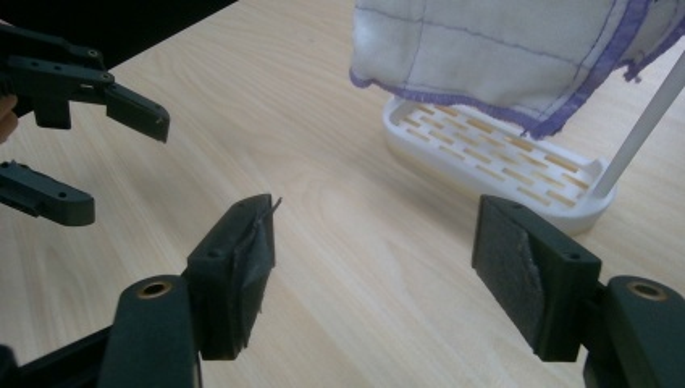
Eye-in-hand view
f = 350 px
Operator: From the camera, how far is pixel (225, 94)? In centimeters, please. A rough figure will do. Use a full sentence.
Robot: Pixel (225, 94) is at a depth of 38 cm.
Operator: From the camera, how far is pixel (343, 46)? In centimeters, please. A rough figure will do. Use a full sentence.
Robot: In camera coordinates, pixel (343, 46) has a depth of 39 cm.
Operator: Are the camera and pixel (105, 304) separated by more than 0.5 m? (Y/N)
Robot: N
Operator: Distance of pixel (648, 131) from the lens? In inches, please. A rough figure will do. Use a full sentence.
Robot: In camera coordinates, pixel (648, 131) has a depth of 6 in.
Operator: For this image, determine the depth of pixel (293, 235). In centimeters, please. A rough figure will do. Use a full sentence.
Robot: The range from the camera to pixel (293, 235) is 26 cm.
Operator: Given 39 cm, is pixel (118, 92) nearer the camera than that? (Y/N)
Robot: Y
